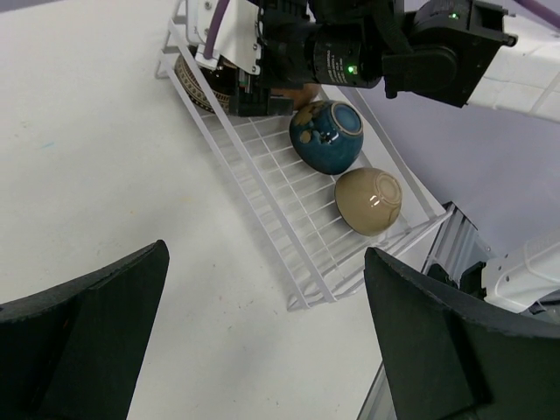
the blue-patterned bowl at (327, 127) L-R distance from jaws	0.07 meters right
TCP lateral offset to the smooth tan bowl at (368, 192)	0.13 meters right
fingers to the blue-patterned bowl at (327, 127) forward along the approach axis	0.33 meters
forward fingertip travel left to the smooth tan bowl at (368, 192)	0.26 meters
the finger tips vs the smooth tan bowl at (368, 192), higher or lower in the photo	lower
